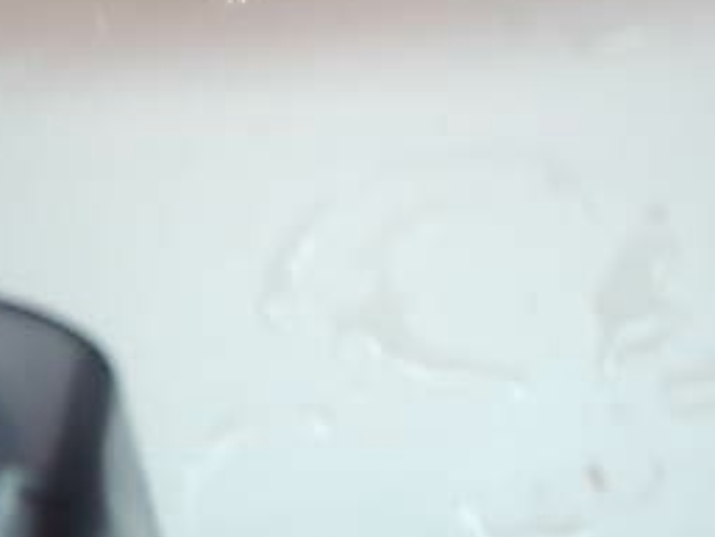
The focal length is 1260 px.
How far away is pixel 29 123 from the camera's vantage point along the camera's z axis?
224 mm

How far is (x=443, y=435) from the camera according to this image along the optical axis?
175 millimetres

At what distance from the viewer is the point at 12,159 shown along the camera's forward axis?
0.219 m

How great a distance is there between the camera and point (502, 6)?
225 millimetres

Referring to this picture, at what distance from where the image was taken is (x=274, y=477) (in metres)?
0.174

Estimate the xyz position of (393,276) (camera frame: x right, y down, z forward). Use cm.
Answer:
(0.5, 0.1, 19.2)

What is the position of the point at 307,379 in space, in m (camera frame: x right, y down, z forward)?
(-0.007, 0.016, 0.183)

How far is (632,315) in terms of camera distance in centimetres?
18.2

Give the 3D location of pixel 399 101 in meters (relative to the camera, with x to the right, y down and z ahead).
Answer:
(0.007, -0.028, 0.214)

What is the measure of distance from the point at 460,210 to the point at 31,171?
75 mm

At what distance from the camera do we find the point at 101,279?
19.9 centimetres

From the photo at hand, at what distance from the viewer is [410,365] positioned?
7.18 inches

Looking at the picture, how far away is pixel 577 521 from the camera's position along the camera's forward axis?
16.5 cm
